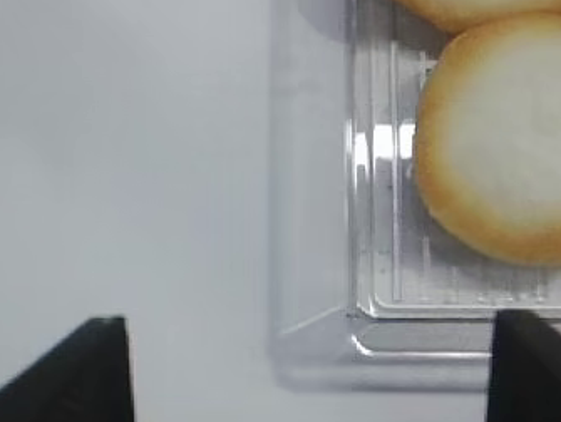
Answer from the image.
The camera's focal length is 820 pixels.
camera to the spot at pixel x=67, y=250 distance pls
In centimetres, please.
approx. 34.8 centimetres
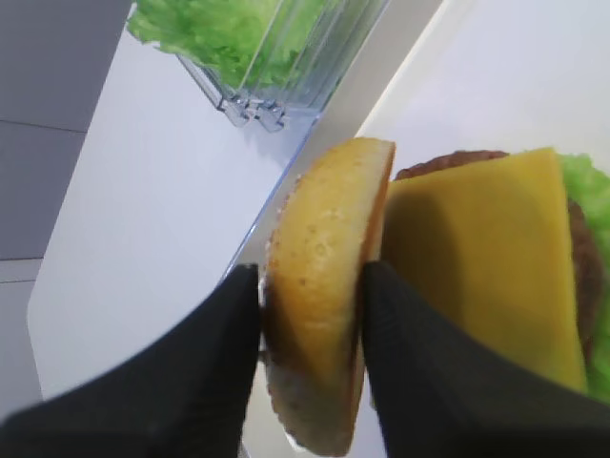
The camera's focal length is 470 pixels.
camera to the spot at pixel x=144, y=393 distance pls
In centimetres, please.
approx. 6.2 centimetres
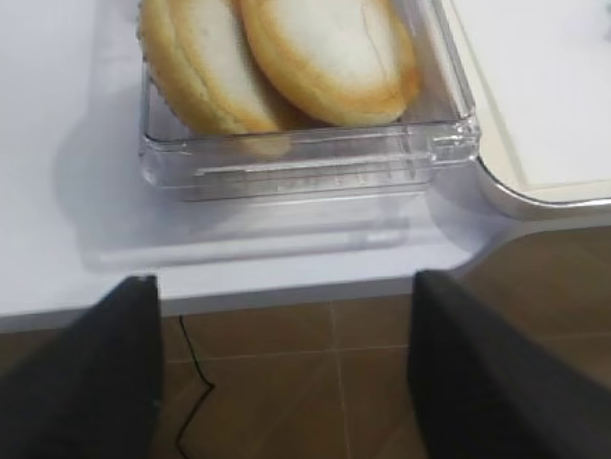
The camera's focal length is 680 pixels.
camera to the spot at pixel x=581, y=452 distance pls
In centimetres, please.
approx. 6.5 centimetres
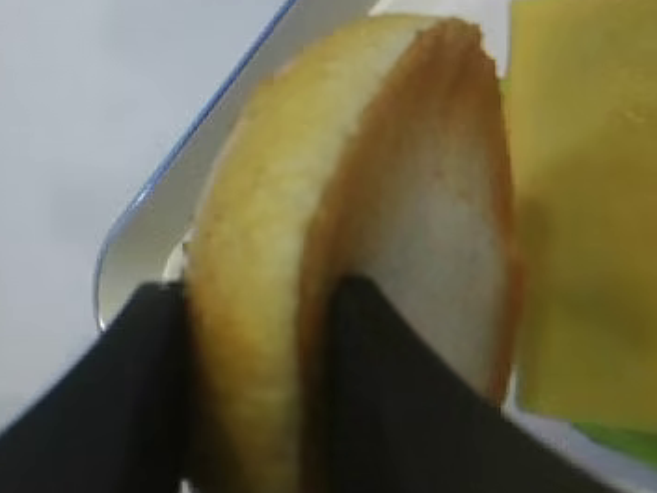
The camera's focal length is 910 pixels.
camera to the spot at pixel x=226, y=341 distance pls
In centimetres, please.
approx. 10.7 centimetres
